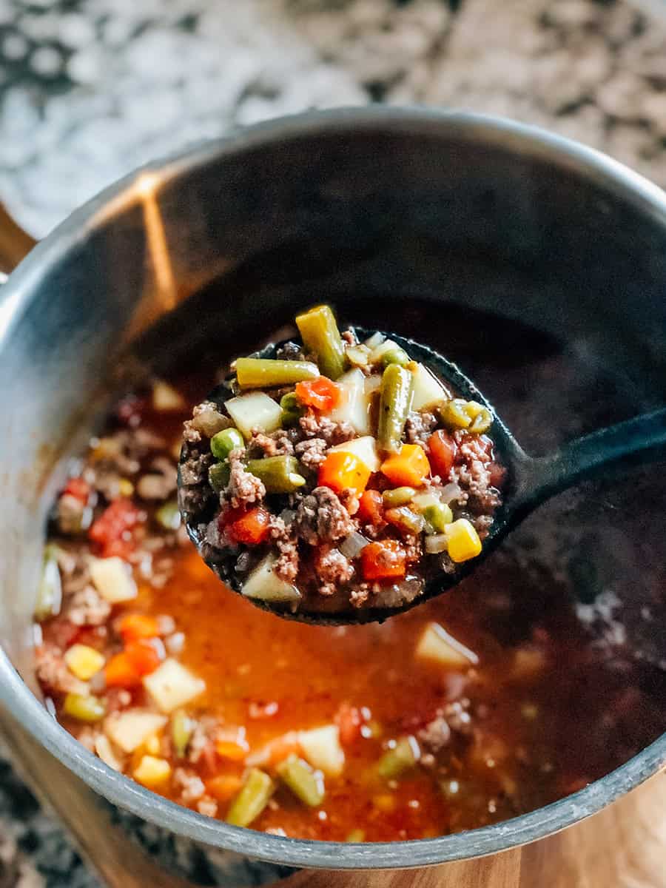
### What's the green bean piece at (394,407)'s width, in cm?
1

### Checking: how far is the diced potato at (352,402) from the ground beef crumble at (243,482), in cm?
5

### Before I do anything, I need to know how wide the diced potato at (352,402) is. Report lengths in cm.
1

### How far away does the green bean piece at (394,407) sit from the point where this was shot, in cm?
41

### What would the green bean piece at (394,407) measure tip to tip, in cm?
3

### Please, the length of the diced potato at (352,402), in cm?
2

### Work out how far the ground beef crumble at (243,482) is from the camera's viewpoint. Report lengths in cm.
40

